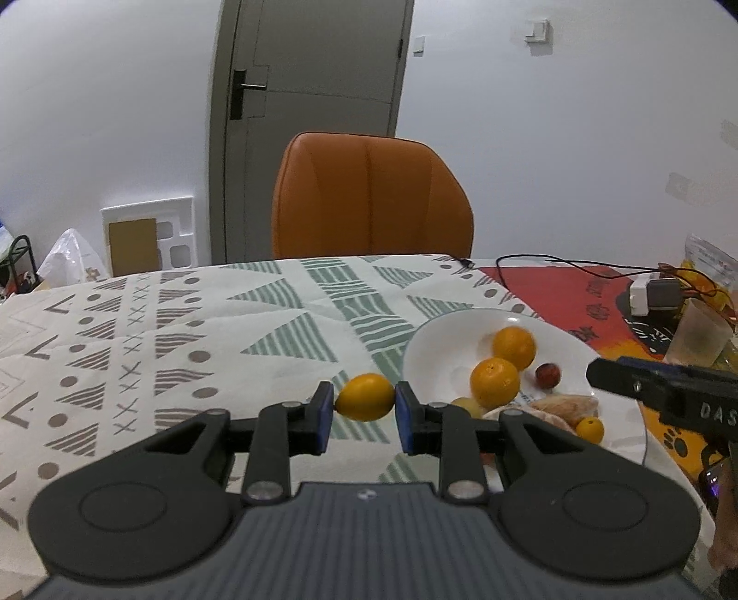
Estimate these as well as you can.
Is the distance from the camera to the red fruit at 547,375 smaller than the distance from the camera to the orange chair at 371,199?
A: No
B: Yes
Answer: B
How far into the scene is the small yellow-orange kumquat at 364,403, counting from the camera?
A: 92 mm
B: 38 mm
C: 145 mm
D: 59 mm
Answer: C
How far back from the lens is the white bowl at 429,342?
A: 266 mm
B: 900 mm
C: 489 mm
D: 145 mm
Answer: A
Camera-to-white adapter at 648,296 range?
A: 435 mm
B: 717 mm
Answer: A
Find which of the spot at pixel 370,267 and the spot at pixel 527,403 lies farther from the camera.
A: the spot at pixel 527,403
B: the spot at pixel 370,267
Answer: B
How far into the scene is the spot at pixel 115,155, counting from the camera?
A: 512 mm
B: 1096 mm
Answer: B
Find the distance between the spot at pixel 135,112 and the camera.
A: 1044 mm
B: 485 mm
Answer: A
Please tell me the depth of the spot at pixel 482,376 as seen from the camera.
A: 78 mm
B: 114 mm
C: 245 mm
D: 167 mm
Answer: C
